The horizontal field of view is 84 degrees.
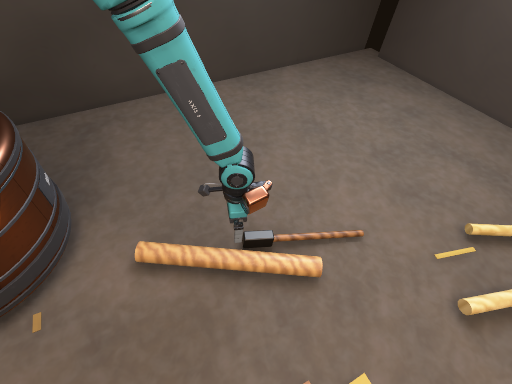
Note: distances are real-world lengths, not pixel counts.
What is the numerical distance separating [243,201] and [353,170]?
843 mm

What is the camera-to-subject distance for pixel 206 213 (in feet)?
3.708

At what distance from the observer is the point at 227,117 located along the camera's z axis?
56.0 cm

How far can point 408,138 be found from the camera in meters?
1.569

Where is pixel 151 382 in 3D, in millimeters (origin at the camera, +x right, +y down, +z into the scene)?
(-278, 506, 751)

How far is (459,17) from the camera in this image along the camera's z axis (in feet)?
5.711

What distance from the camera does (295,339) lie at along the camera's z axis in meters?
0.846

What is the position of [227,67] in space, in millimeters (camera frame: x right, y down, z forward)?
(-182, -797, 1808)

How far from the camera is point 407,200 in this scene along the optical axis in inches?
49.46

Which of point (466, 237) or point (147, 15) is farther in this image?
point (466, 237)

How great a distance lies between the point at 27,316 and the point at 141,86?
1232 millimetres

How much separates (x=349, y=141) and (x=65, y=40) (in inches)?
56.88

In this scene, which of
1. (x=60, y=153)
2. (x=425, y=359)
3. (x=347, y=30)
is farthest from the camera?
(x=347, y=30)

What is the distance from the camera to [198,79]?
480mm

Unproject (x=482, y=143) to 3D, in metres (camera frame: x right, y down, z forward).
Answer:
(1.273, -0.273, 1.588)

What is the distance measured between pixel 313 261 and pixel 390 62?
198.3 centimetres

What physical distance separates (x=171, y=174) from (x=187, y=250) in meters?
0.446

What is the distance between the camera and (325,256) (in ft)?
3.411

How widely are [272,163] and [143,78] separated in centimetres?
89.2

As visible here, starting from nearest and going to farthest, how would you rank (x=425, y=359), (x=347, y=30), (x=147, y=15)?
(x=147, y=15), (x=425, y=359), (x=347, y=30)

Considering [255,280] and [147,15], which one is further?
[255,280]

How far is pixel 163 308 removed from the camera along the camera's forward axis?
0.878 metres

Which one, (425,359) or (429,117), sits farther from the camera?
(429,117)
